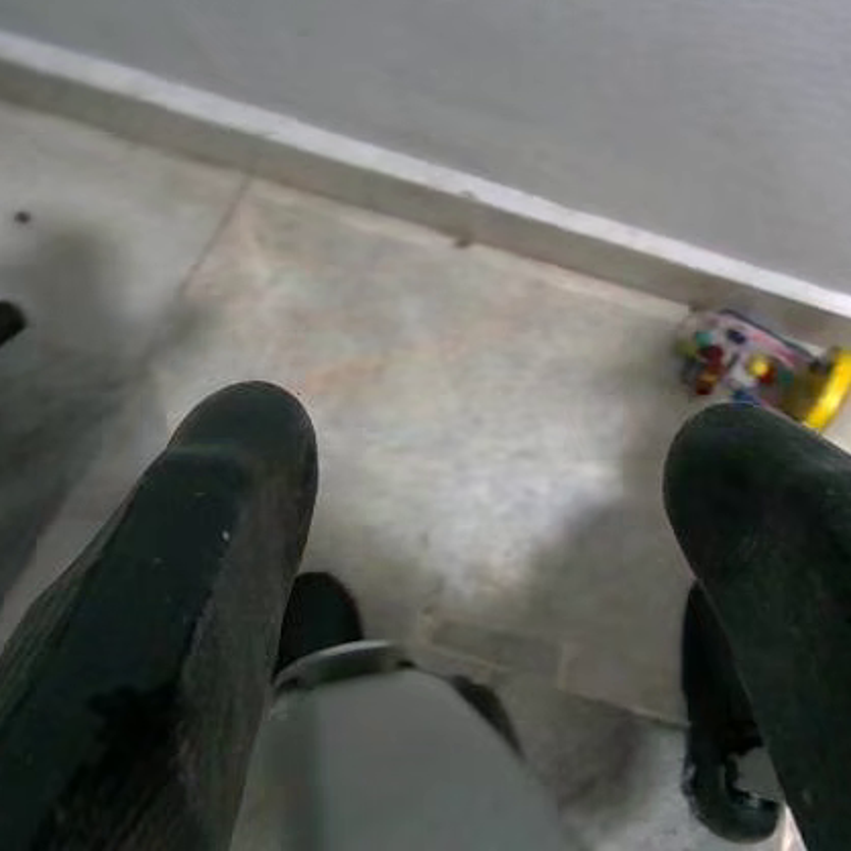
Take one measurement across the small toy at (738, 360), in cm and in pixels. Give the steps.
True span ~ 13.3 cm
Edge pixels: (678, 340), (846, 396)
Span in the image = sqrt((846 - 678)**2 + (396 - 340)**2) = 177 px
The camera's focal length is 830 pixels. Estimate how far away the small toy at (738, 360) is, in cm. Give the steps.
Distance from the camera = focal length * true span / span in the image = 830 * 13.3 / 177 = 62.4 cm
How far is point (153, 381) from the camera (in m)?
0.634
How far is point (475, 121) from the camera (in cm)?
50.2
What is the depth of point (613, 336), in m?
0.672
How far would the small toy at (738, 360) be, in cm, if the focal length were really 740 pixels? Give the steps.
Distance from the camera = focal length * true span / span in the image = 740 * 13.3 / 177 = 55.6 cm
